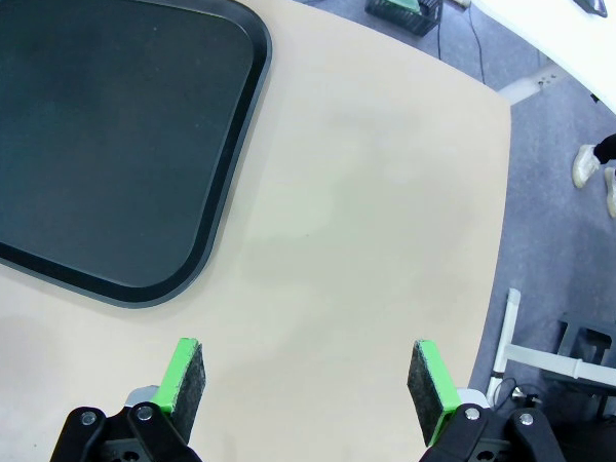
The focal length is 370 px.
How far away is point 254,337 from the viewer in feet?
0.913

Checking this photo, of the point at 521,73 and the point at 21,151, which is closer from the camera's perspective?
the point at 21,151

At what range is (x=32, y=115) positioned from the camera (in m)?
0.243

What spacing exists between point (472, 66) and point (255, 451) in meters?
1.622

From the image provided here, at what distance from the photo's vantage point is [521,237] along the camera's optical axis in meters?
1.325

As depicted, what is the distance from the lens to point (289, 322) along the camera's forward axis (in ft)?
0.938

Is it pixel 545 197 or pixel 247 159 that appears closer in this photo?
pixel 247 159

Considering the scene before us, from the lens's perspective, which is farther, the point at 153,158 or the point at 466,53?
the point at 466,53

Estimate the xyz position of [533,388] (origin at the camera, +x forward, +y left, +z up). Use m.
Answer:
(1.295, -0.974, -0.678)

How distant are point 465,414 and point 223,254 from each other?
21.7 cm

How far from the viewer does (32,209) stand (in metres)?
0.239

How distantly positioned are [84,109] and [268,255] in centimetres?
19.6

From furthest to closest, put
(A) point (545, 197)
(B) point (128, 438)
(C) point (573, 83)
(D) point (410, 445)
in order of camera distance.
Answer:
(C) point (573, 83) > (A) point (545, 197) > (D) point (410, 445) > (B) point (128, 438)

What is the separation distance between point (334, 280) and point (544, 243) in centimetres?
144.5

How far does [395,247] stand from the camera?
31.4 centimetres

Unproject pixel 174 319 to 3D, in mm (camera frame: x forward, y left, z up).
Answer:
(264, 102, -67)

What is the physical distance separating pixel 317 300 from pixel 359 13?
1360 millimetres

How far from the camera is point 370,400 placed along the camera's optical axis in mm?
297

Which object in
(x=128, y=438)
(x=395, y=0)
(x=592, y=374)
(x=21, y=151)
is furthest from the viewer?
(x=395, y=0)

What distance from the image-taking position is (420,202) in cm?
32.3

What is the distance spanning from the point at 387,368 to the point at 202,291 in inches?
6.66

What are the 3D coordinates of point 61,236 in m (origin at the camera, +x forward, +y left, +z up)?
(0.244, 0.191, -0.004)

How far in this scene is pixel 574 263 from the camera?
4.600 feet
